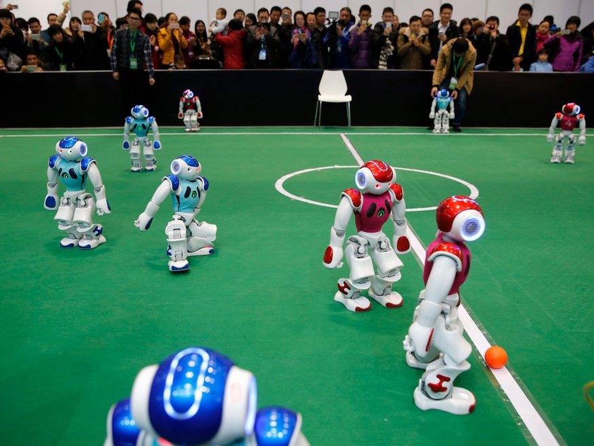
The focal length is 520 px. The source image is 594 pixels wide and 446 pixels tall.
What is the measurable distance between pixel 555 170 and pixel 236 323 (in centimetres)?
699

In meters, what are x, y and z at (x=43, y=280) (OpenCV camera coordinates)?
(-2.29, 0.52, 4.64)

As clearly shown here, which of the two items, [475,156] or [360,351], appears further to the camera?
[475,156]

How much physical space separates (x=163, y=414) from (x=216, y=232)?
396 cm

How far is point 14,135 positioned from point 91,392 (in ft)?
35.1

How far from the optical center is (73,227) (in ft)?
17.7

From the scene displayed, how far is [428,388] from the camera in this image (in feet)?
10.0

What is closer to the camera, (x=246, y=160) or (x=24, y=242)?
(x=24, y=242)

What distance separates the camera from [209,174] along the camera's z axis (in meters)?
8.34

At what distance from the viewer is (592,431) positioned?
2.89 meters

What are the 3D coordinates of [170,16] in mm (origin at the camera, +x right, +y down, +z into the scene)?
(-3195, -5215, 13062)

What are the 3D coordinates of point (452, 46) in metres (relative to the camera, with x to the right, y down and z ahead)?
(3.38, -3.84, 11.34)

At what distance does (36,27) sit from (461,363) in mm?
14442

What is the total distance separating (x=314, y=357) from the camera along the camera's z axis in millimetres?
3546

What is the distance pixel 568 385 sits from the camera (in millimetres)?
3267

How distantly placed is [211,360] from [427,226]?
4.80m

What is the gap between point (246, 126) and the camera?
43.8 ft

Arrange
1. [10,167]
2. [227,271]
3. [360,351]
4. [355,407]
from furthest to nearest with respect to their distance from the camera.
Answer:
[10,167] > [227,271] > [360,351] > [355,407]

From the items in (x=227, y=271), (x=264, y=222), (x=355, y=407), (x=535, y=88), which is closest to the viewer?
(x=355, y=407)

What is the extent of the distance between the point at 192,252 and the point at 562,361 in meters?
3.38

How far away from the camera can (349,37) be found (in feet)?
43.0

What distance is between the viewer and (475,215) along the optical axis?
290cm

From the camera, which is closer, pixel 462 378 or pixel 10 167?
pixel 462 378
